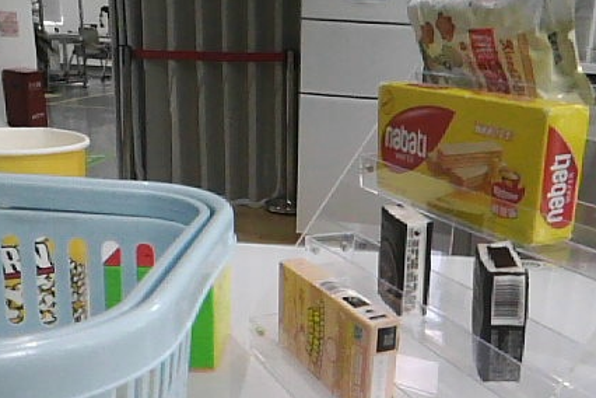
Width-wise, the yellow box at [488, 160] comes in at 92 millimetres.
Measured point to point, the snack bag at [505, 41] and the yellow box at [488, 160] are 90 millimetres apart.
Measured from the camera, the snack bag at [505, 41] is 497 millimetres away.
